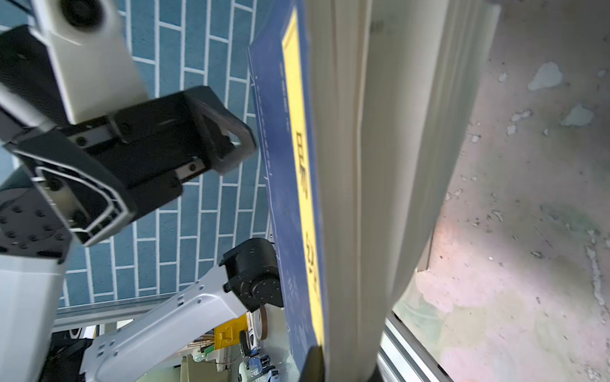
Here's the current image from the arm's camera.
In the real scene, the spot at [316, 3] and the spot at [211, 255] are separated by 73.9 centimeters, point to point.
From the viewpoint of this photo, the spot at [316, 3] is 5.3 centimeters away.
The spot at [168, 166] sits 22.1 centimeters from the camera.
The distance from the camera to the spot at [121, 297] exceeds that to the spot at [575, 200] by 52.4 centimeters.
The spot at [121, 297] and the spot at [92, 182] sit about 63.5 centimeters from each other.
In camera coordinates, the spot at [92, 182] has a depth of 17.1 centimeters.
